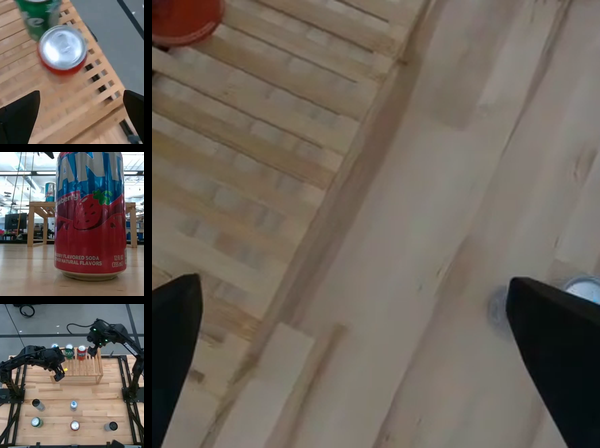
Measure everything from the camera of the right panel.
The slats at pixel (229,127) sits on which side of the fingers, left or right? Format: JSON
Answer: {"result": "left"}
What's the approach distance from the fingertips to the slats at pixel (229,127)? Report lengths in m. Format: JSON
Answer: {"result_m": 0.207}
